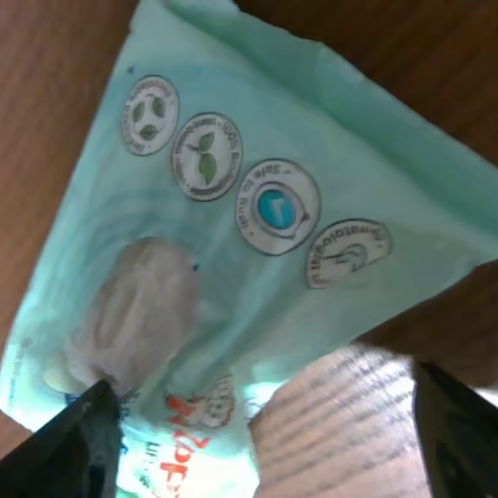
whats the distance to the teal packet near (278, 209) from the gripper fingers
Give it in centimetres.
4.7 centimetres

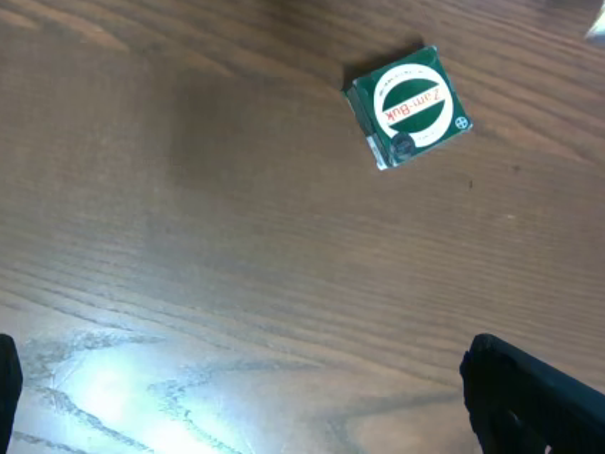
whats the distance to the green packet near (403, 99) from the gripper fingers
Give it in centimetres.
25.7 centimetres

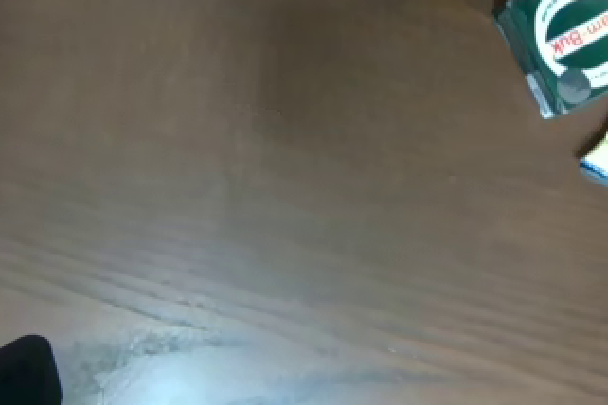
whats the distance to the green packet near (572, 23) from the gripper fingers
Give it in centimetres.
25.8 centimetres

